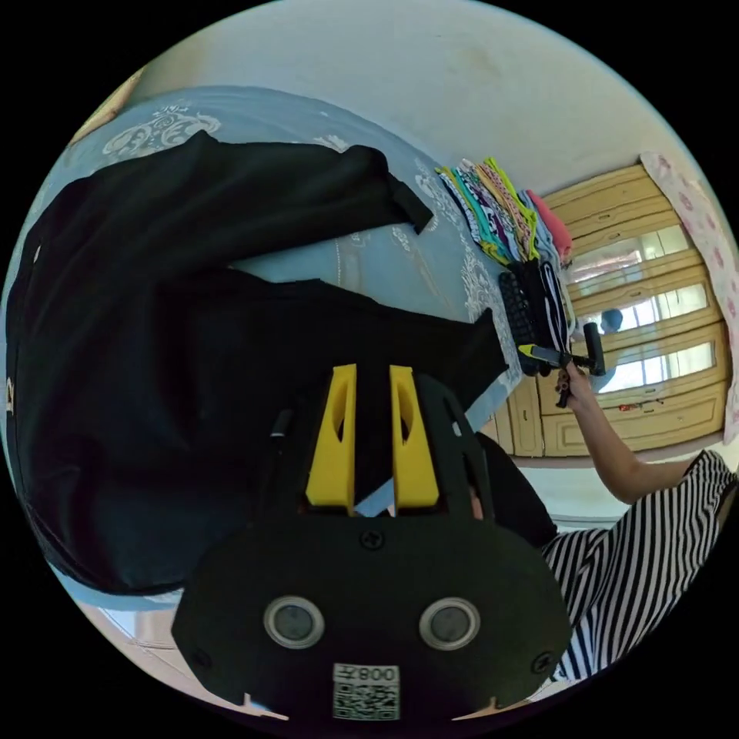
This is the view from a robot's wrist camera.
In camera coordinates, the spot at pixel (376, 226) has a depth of 13.3 inches.
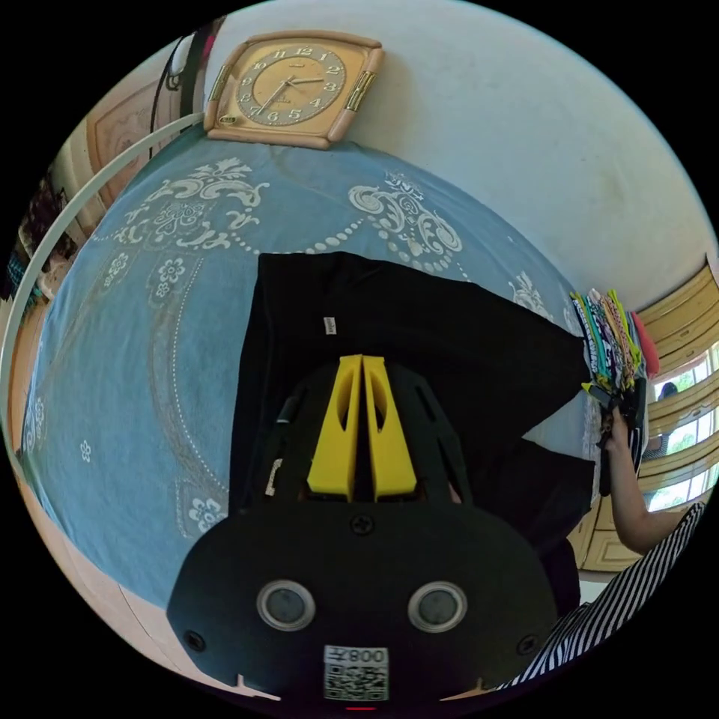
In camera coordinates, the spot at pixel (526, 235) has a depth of 24.0 inches.
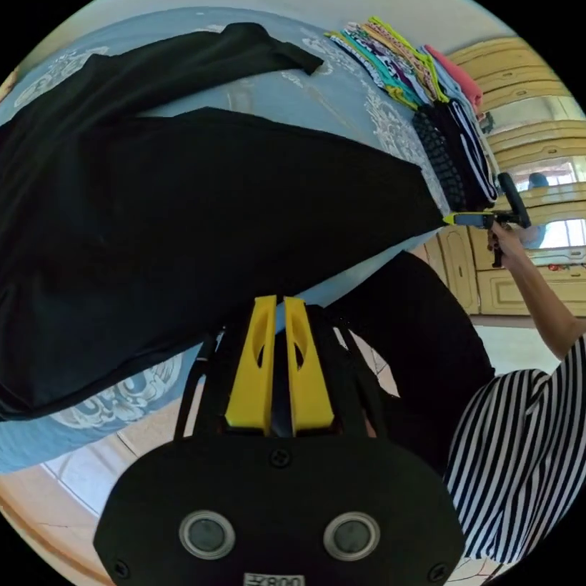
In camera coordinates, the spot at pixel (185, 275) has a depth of 6.5 inches.
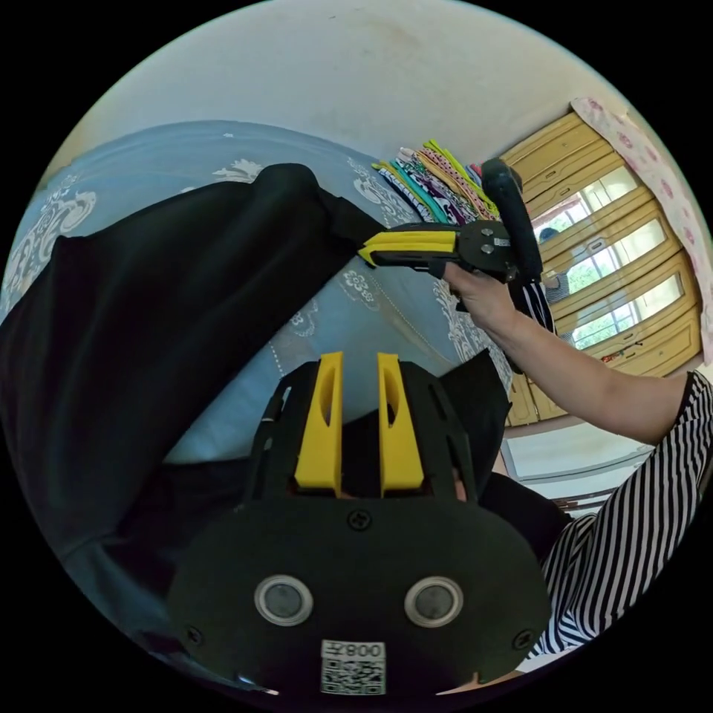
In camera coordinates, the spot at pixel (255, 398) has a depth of 6.9 inches.
